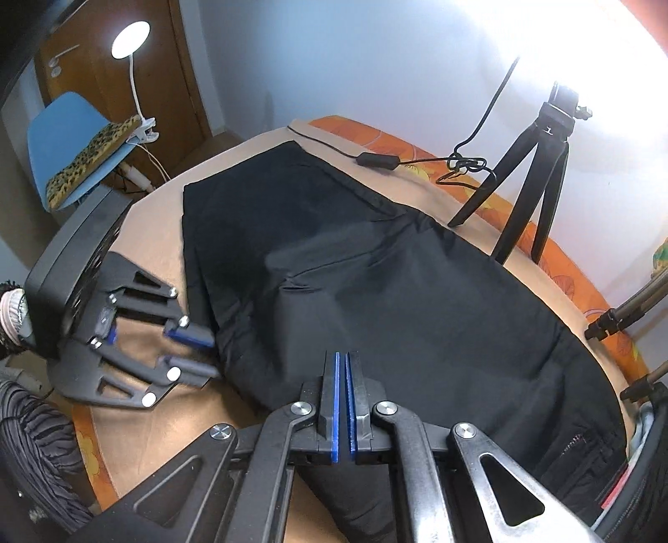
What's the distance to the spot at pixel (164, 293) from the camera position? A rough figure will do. Approx. 18 cm
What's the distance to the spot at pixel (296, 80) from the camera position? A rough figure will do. Approx. 54 cm
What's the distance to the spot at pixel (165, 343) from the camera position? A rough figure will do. Approx. 21 cm
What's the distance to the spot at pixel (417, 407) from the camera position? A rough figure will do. Approx. 17 cm
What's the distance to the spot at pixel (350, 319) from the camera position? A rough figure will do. Approx. 21 cm
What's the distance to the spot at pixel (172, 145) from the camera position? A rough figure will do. Approx. 103 cm
